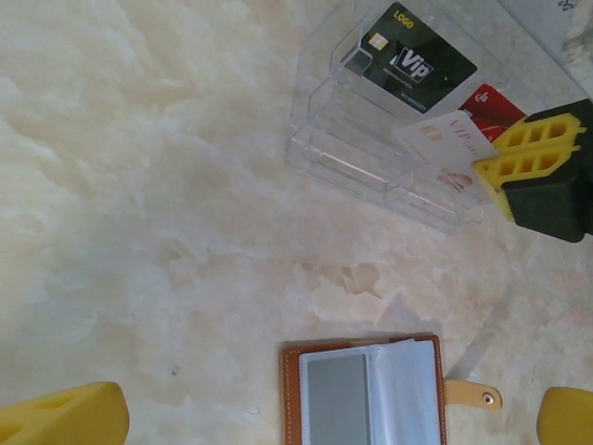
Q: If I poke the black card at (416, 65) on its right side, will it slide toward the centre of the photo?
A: yes
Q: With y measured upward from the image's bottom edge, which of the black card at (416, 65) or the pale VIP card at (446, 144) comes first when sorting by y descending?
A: the black card
